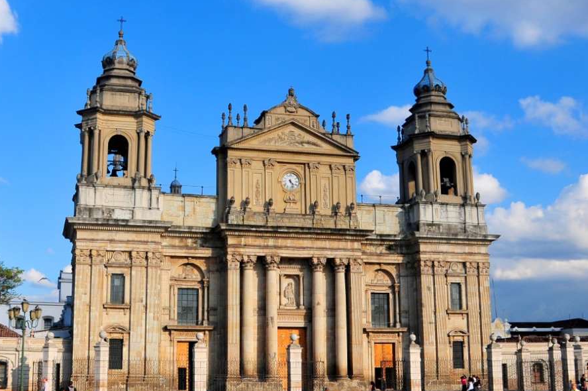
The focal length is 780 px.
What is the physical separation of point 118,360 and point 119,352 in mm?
412

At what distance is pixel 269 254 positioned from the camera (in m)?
46.9

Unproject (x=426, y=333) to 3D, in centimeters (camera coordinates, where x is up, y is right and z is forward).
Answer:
(-859, 821, 4981)

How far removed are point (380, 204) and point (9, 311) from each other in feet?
82.4

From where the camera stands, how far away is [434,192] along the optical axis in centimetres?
5218

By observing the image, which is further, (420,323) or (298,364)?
(420,323)

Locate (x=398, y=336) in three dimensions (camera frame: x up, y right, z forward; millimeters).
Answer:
(-8924, 6577, 50164)

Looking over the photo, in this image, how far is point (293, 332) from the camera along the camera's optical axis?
47.7 m

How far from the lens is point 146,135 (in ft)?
154

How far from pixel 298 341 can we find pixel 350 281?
16.0 ft

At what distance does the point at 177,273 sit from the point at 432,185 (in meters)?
17.9

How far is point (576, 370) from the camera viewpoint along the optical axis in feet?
161

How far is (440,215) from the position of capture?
51.9 m

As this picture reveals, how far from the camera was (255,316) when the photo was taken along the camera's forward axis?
152ft

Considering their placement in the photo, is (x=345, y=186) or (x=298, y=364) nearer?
(x=298, y=364)

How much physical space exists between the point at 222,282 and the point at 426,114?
18.3 metres

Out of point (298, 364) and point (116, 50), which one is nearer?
point (298, 364)

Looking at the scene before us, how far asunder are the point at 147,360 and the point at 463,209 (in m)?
22.8

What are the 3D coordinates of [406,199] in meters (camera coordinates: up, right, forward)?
(-0.25, 7.60, 53.85)

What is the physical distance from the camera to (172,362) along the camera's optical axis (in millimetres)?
45282

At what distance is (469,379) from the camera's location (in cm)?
4452
